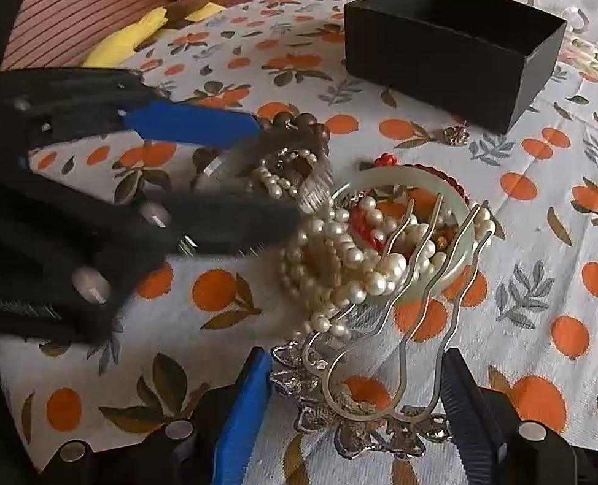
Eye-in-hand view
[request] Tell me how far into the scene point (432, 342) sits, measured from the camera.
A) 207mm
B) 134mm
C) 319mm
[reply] B)
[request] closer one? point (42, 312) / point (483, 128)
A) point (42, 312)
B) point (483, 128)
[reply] A)
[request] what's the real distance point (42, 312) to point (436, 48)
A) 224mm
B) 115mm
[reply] A)
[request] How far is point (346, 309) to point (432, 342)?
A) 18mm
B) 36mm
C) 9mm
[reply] B)
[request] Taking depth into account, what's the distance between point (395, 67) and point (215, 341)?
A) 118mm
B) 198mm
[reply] B)
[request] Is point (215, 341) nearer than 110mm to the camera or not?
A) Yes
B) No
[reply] B)
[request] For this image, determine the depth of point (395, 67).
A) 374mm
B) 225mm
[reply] B)
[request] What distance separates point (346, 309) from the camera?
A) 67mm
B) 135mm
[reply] B)
